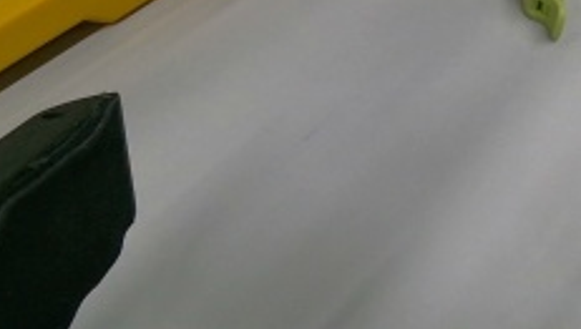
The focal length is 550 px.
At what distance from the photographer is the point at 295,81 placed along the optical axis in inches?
7.14

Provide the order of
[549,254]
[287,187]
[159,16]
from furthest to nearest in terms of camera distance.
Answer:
[159,16]
[287,187]
[549,254]

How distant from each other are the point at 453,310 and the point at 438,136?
0.170 feet

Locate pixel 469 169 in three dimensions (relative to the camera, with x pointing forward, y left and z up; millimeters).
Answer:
(151, -51, -2)

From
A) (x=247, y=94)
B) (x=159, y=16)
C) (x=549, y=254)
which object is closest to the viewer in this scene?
(x=549, y=254)

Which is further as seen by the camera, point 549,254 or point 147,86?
point 147,86

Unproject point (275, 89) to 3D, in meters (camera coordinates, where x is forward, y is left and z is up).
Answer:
(0.181, 0.005, 0.025)

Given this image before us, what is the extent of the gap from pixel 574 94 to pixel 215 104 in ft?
0.38

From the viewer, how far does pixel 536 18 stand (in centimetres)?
17.7

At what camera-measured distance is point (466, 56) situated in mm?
175

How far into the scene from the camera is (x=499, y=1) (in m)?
0.19

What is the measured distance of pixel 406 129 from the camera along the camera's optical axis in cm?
16.3

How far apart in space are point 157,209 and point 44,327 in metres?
0.09

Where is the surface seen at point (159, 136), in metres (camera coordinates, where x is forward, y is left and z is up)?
(0.178, 0.040, 0.009)

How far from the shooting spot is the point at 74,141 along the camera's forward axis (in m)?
0.08

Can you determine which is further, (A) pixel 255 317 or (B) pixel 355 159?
(B) pixel 355 159

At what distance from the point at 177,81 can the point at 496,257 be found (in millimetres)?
118

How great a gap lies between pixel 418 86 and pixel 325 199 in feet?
0.16

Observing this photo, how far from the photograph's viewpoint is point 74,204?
79mm

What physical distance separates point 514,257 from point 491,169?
1.05 inches

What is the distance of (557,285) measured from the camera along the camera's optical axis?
12.9 cm

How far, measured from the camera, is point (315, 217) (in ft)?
0.50

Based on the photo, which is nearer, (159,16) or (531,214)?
(531,214)
